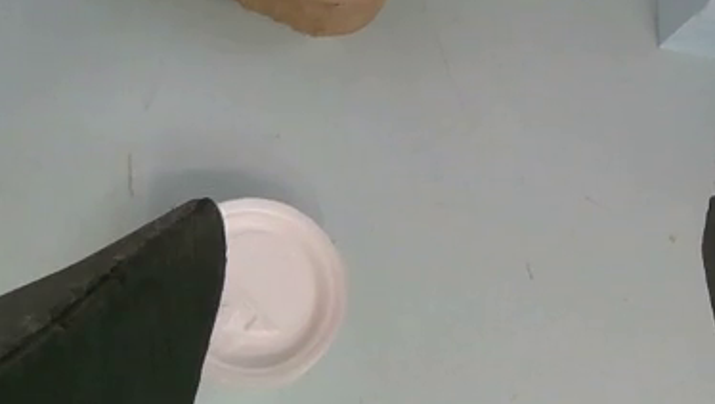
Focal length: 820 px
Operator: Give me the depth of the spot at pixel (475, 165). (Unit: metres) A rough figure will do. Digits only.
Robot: 0.52
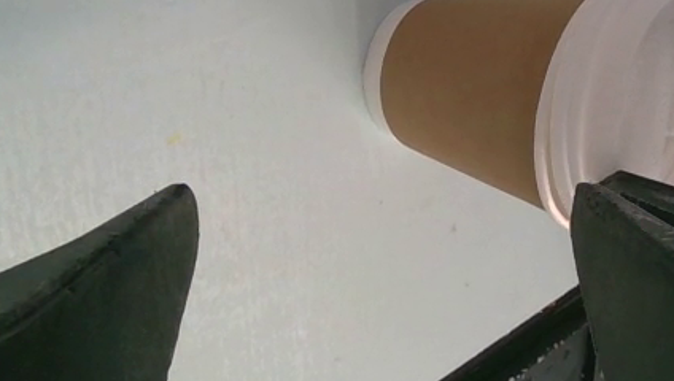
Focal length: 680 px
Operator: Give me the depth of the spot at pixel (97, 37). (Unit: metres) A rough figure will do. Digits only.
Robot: 0.20
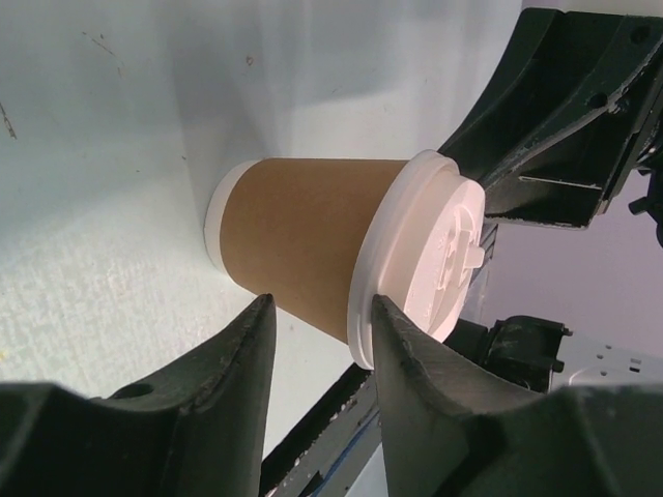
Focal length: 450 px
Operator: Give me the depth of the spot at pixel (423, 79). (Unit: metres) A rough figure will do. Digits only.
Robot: 0.37
